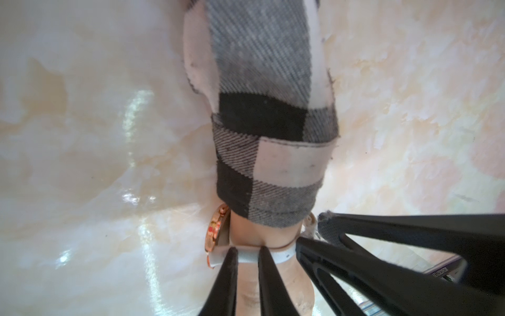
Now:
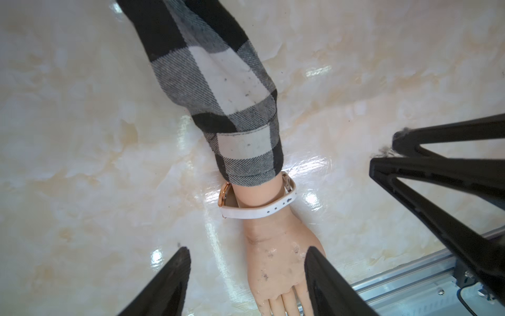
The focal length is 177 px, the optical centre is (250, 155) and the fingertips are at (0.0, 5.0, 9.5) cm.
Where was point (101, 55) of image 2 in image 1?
out of view
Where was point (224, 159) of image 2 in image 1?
[255, 184]
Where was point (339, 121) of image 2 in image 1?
[358, 150]
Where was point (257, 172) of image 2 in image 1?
[302, 207]
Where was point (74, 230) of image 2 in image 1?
out of view
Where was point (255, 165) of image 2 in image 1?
[305, 198]
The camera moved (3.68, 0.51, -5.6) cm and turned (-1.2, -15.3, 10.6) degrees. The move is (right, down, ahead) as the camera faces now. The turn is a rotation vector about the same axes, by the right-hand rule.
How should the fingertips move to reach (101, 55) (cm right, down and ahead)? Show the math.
In image 1: out of view, so can't triangulate
Estimated depth: about 13.2 cm
Right of the camera: about -11.1 cm
Down from the camera: about -7.0 cm
From the fingertips = (right, down, depth) - fingertips = (-11.1, -7.0, 13.2) - (0.0, 5.0, 9.5) = (-11.1, -12.0, 3.7) cm
Between the fingers? no
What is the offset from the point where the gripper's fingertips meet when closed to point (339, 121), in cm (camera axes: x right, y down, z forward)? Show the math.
In image 1: (358, 150)
Lens distortion: small
Without the rotation = (358, 150) rotated by (1.2, 15.3, -10.6) degrees = (434, 115)
Parallax in x = 434 - 339 = 95 px
Pixels from centre = 434 - 250 = 184 px
Depth = (focal length * move right - pixels from centre * move ahead) / parallax = (177 * 3.68 - 184 * (-5.6)) / 95 = (651.36 - (-1030.4)) / 95 = 1681.76 / 95 = 17.7 cm
Right of the camera: about 8.9 cm
Down from the camera: about -3.2 cm
From the fingertips = (right, down, depth) - fingertips = (8.9, -3.2, 17.7) - (0.0, 5.0, 9.5) = (8.9, -8.2, 8.2) cm
Between the fingers? no
